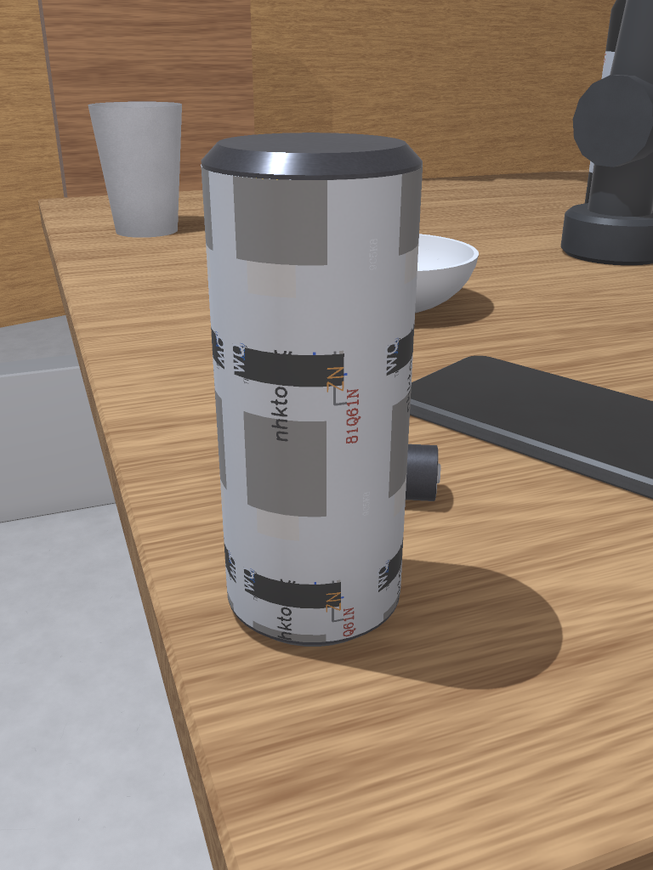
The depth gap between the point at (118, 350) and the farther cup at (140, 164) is 0.233 meters.
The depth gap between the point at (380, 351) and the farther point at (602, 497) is 0.114 meters.
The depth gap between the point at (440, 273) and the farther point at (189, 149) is 1.781 meters.
